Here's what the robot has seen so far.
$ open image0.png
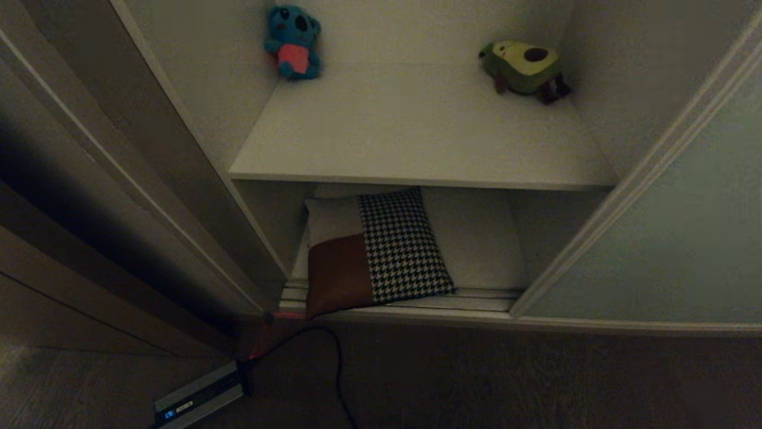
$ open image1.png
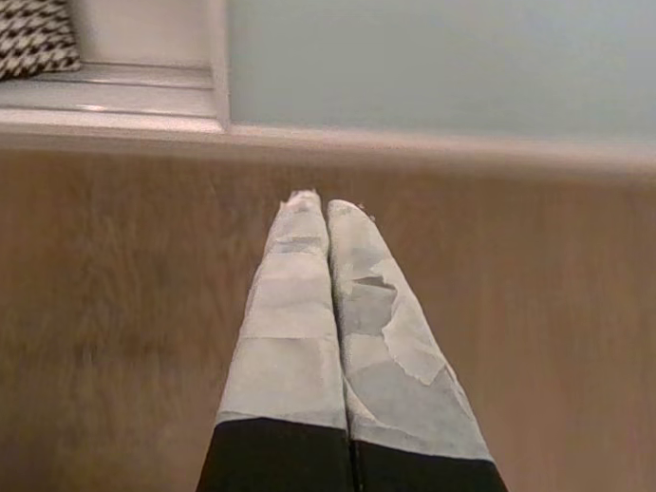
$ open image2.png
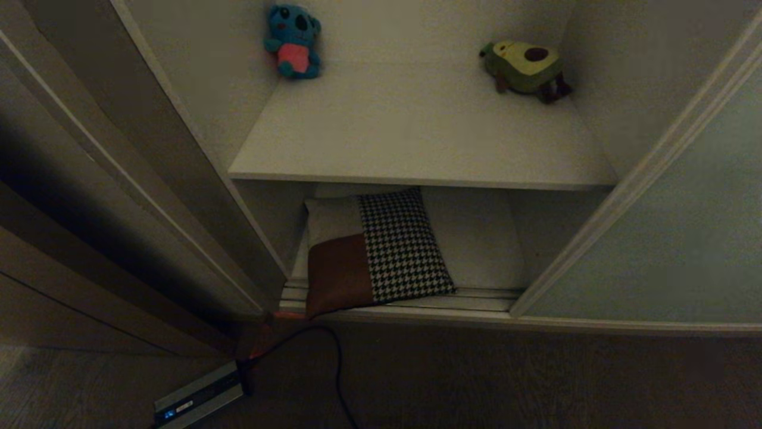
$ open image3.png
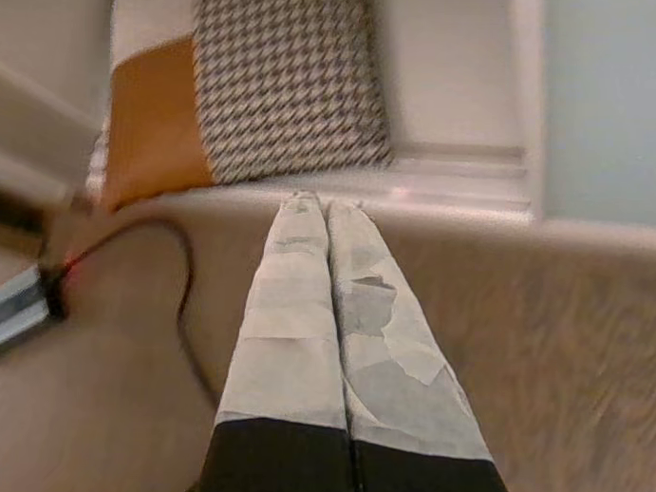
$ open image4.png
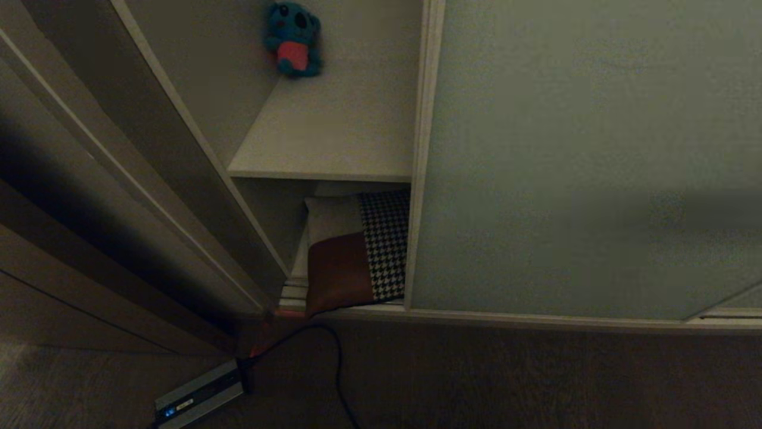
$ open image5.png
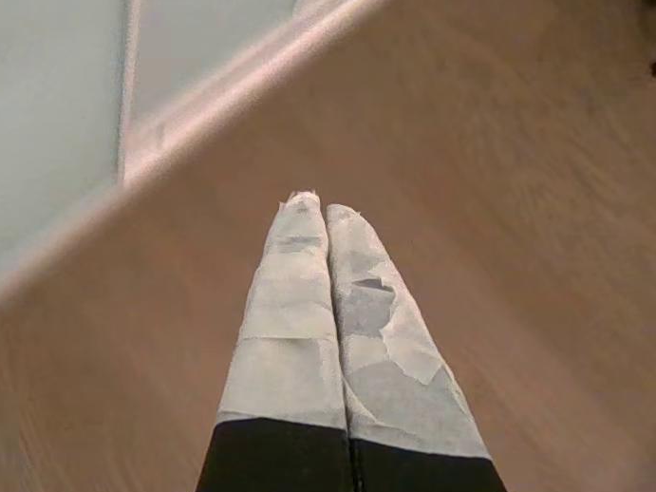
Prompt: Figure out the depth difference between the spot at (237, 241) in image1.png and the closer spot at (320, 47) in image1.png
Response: About 9.5 inches

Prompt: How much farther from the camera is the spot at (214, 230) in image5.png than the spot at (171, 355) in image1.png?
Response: 6.0 inches

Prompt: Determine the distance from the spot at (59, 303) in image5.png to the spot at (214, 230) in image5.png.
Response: About 10.4 inches

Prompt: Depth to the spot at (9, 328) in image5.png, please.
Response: About 31.2 inches

